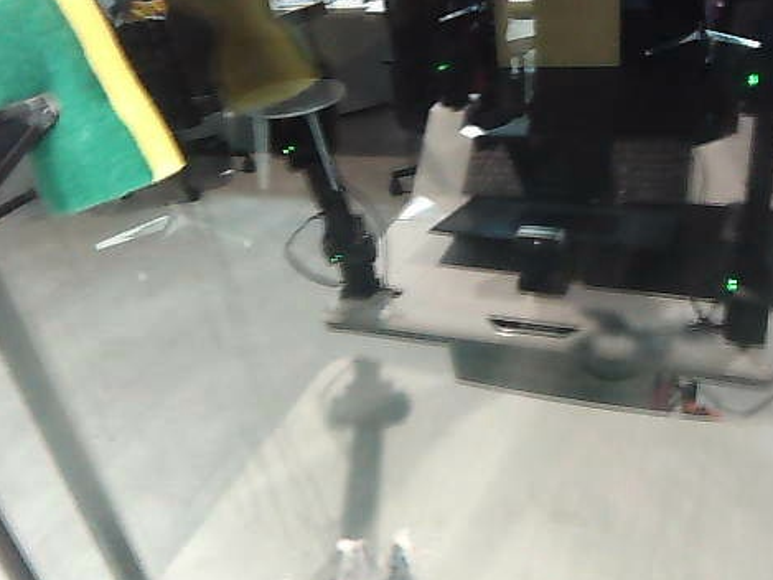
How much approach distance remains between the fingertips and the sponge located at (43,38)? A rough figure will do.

Estimated 28 cm.

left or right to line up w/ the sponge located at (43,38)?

Left for the sponge located at (43,38).

